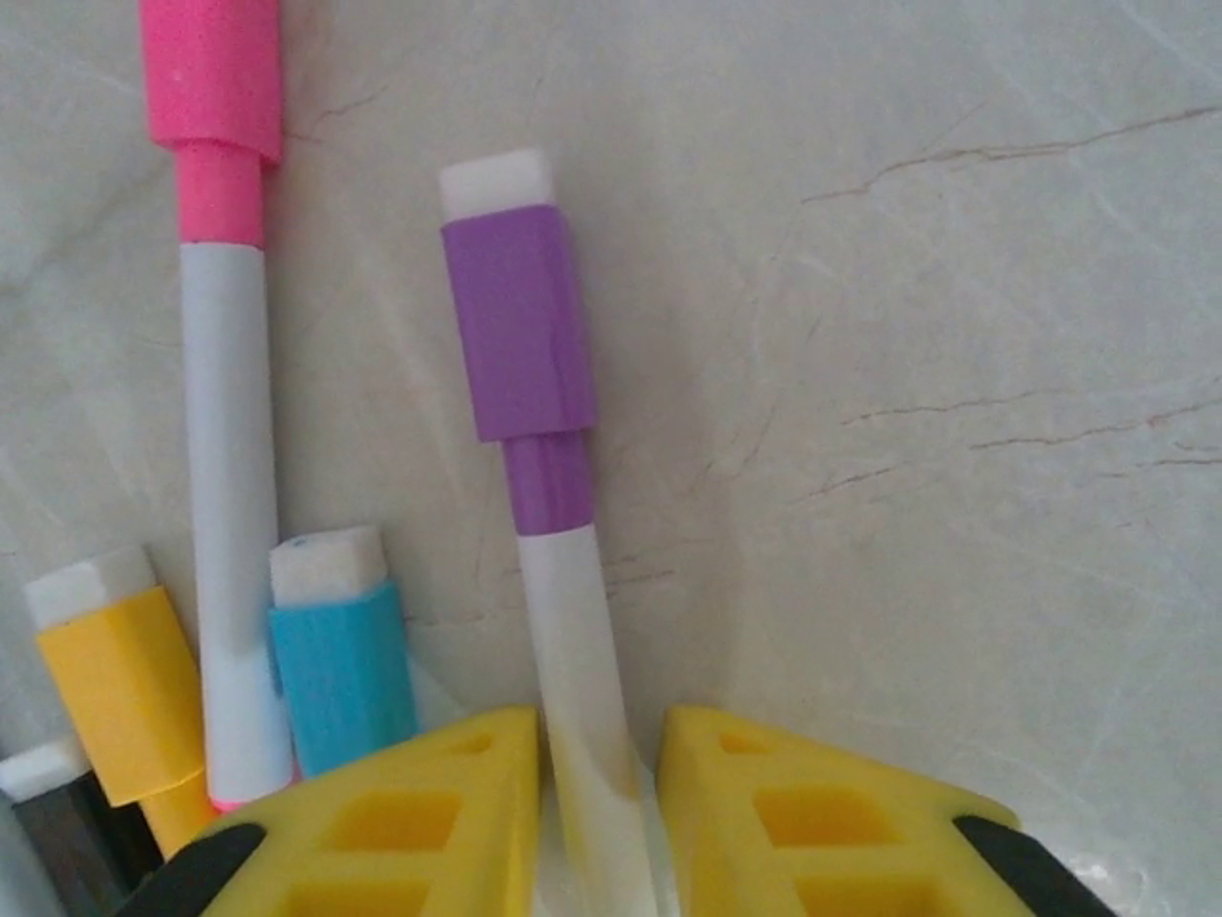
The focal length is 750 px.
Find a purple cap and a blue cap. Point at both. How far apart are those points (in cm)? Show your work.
Purple cap: pixel (520, 325), depth: about 8.0 cm
Blue cap: pixel (340, 669), depth: about 8.7 cm
Difference in the image plane: about 4.4 cm
Depth difference = 8.7 - 8.0 = 0.7 cm
Distance = sqrt(difference in the image plane^2 + depth difference^2) = sqrt(4.4^2 + 0.7^2) = 4.5 cm
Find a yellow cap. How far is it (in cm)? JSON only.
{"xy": [115, 688], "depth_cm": 9.1}
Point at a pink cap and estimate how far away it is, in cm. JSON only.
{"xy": [210, 77], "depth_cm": 8.1}
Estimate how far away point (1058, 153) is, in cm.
8.0
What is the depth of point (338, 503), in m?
0.096
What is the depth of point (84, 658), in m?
0.091
